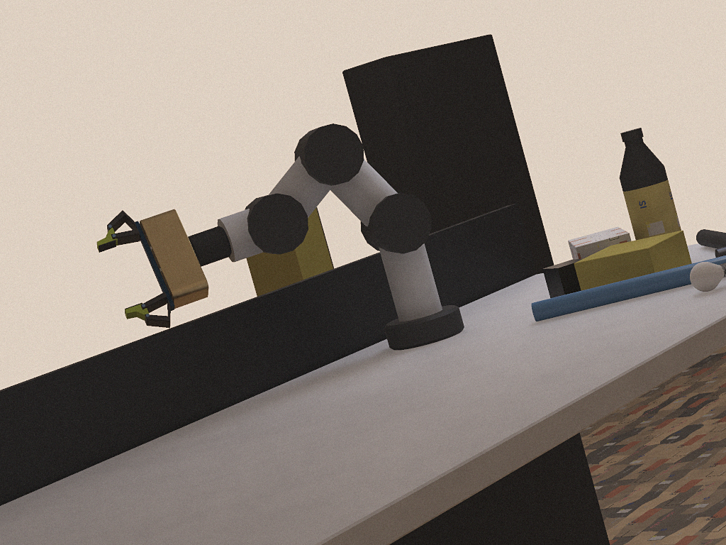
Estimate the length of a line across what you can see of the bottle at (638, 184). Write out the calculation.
True size ≈ 6.2 cm
Edge pixels: (622, 189), (666, 177)
Apparent size = √((666 − 622)² + (189 − 177)²) = 46 px
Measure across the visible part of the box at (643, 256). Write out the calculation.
True size ≈ 15.7 cm
Edge pixels: (576, 273), (686, 246)
Apparent size = √((686 − 576)² + (273 − 246)²) = 113 px
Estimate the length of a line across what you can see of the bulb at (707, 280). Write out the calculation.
True size ≈ 3.5 cm
Edge pixels: (707, 262), (707, 291)
Apparent size = 291 − 262 = 29 px
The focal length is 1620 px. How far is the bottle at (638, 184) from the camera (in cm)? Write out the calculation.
Distance = focal length × true size / apparent size = 1620 × 6.2 / 46 = 218.3 cm
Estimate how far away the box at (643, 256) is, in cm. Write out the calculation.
Distance = focal length × true size / apparent size = 1620 × 15.7 / 113 = 225.1 cm
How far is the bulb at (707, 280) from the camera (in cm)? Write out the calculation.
Distance = focal length × true size / apparent size = 1620 × 3.5 / 29 = 195.5 cm
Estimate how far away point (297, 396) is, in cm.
202.4
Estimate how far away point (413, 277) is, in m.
2.179
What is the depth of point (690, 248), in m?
2.423
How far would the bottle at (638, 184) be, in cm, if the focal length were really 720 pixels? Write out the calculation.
Distance = focal length × true size / apparent size = 720 × 6.2 / 46 = 97.0 cm
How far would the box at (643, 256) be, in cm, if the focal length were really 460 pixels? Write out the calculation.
Distance = focal length × true size / apparent size = 460 × 15.7 / 113 = 63.9 cm
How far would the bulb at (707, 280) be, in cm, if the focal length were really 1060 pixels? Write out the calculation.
Distance = focal length × true size / apparent size = 1060 × 3.5 / 29 = 127.9 cm
